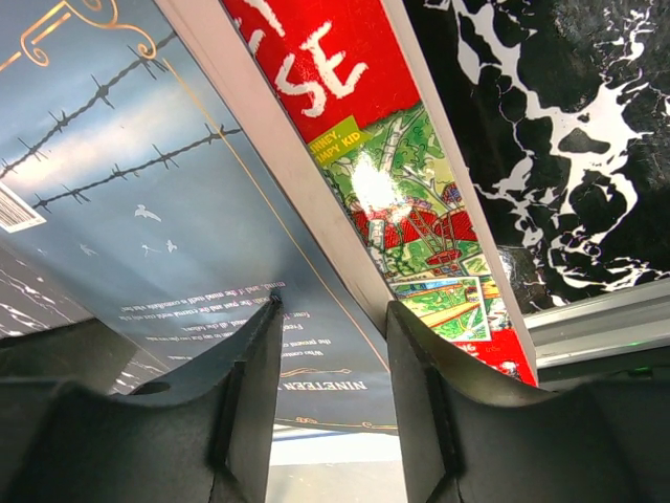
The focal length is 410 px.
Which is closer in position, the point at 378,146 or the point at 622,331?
the point at 378,146

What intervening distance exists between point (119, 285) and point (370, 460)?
390 millimetres

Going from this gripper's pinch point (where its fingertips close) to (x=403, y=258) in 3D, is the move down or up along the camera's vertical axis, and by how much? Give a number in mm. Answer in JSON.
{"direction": "up", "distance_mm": 19}

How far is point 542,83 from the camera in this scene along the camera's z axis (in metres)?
0.14

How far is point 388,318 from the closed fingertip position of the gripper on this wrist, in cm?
2.2

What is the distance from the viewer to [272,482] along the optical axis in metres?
0.64

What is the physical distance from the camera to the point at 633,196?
0.17 metres

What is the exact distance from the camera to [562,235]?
18.8 cm

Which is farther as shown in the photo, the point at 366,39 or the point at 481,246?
the point at 481,246

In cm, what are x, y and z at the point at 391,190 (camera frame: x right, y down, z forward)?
(1.6, -2.0, 12.3)

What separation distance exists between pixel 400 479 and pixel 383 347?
0.41 metres

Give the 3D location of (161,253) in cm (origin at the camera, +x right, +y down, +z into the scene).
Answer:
(-6.0, -0.1, 13.8)

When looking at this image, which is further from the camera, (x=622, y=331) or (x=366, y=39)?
(x=622, y=331)

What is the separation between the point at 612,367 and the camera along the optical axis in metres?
0.24

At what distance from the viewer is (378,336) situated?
0.468 ft

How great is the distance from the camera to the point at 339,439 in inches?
17.06

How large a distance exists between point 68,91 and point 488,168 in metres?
0.15

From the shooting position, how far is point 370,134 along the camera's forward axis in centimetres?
11.2

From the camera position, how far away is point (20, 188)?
0.426ft

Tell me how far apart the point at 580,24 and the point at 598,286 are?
129 millimetres

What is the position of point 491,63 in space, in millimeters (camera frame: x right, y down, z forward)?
(54, -68, 143)

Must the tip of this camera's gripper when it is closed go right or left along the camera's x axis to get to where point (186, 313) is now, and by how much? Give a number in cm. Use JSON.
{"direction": "left", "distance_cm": 5.9}

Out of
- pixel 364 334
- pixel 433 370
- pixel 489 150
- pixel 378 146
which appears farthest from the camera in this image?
pixel 489 150

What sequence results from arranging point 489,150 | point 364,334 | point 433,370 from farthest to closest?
1. point 489,150
2. point 364,334
3. point 433,370

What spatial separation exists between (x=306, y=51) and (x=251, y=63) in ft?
0.04

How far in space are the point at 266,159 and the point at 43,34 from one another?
0.180ft

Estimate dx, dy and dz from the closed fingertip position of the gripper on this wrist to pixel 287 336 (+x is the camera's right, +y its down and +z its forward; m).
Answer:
(-0.018, 0.012, 0.008)
